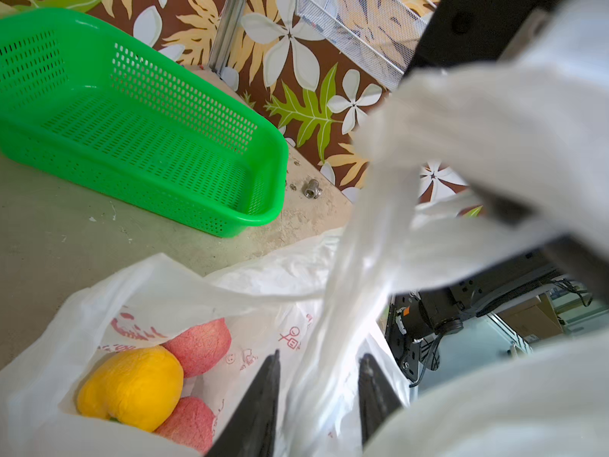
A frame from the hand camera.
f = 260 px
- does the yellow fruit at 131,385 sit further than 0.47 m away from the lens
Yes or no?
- No.
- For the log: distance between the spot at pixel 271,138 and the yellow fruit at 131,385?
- Approx. 0.417 m.
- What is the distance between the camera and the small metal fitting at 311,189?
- Approx. 0.613 m.
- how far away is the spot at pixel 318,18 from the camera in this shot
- Approx. 0.511 m.
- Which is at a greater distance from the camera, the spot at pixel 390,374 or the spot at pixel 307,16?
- The spot at pixel 307,16.
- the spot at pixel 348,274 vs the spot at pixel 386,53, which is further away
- The spot at pixel 386,53.
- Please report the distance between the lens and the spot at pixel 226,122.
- Approx. 0.511 m.
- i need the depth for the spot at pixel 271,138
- Approx. 0.511 m.
